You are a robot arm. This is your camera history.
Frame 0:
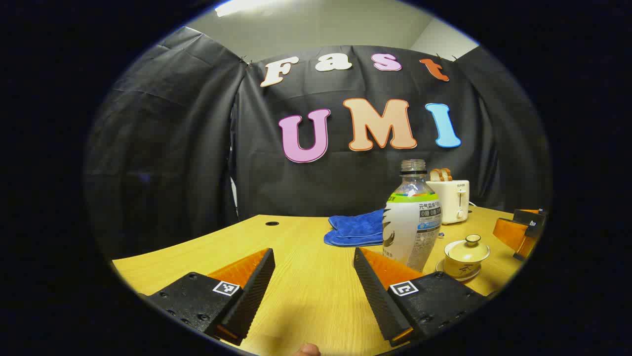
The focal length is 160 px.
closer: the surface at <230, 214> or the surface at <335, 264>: The surface at <335, 264>
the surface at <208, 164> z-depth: 0.742 m
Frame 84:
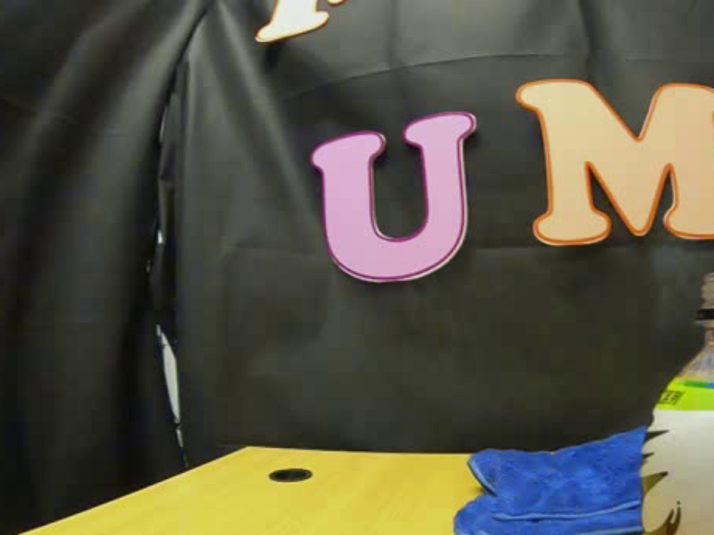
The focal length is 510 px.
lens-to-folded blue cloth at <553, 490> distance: 0.382 m
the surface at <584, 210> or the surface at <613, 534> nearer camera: The surface at <613, 534>
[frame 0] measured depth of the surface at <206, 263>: 0.252 m
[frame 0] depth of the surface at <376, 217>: 0.517 m
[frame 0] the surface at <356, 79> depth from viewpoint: 0.705 m
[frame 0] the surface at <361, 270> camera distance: 0.118 m
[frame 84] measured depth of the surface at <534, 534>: 0.322 m
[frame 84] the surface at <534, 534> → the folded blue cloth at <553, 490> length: 0.073 m
